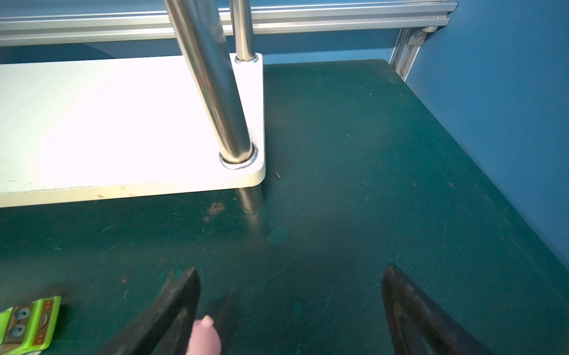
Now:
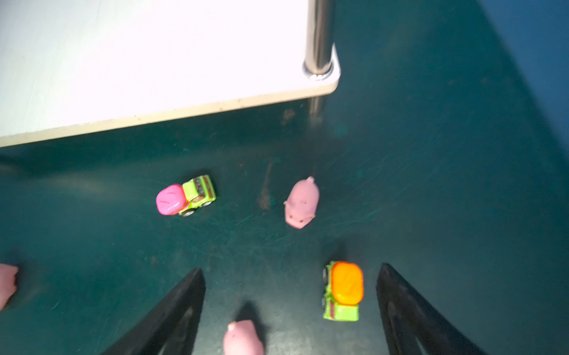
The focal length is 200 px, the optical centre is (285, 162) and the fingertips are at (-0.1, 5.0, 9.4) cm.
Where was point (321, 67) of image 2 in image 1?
[238, 155]
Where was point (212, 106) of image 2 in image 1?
[84, 191]
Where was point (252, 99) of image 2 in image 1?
[140, 186]
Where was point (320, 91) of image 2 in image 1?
[241, 184]
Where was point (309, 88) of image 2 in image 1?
[224, 179]
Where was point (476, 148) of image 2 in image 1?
[461, 277]
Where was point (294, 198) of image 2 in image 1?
out of view
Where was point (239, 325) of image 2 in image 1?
out of view
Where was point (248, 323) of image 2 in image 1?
out of view
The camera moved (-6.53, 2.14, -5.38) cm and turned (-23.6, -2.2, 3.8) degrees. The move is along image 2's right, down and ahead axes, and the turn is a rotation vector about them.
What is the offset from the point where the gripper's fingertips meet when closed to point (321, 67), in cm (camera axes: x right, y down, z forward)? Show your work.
In image 1: (238, 155)
Lens distortion: small
Without the rotation = (238, 155) rotated by (23.6, 2.2, -3.8) degrees = (238, 70)
Disparity in x = 238 - 321 = -83 px
Pixels from centre = 238 - 285 = -47 px
Depth = (focal length * move right - pixels from centre * move ahead) / disparity = (200 * (-6.53) - (-47) * (-5.38)) / (-83) = (-1306 - 252.86) / (-83) = -1558.86 / (-83) = 18.8 cm
Right of the camera ~ 3.3 cm
Down from the camera ~ -8.3 cm
From the fingertips = (right, down, depth) - fingertips = (3.3, -8.3, 18.8) - (-0.1, 5.0, 9.4) = (3.4, -13.3, 9.4) cm
If I closed now, would that point be between the fingertips? no
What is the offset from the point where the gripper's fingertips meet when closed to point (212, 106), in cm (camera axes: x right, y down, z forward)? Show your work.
In image 1: (84, 191)
Lens distortion: small
Without the rotation = (84, 191) rotated by (23.6, 2.2, -3.8) degrees = (96, 121)
Disparity in x = 96 - 212 = -116 px
Pixels from centre = 96 - 285 = -189 px
Depth = (focal length * move right - pixels from centre * move ahead) / disparity = (200 * (-6.53) - (-189) * (-5.38)) / (-116) = (-1306 - 1016.82) / (-116) = -2322.82 / (-116) = 20.0 cm
Right of the camera ~ -7.4 cm
Down from the camera ~ -5.3 cm
From the fingertips = (right, down, depth) - fingertips = (-7.4, -5.3, 20.0) - (-0.1, 5.0, 9.4) = (-7.3, -10.3, 10.6) cm
If I closed now, would that point be between the fingertips? no
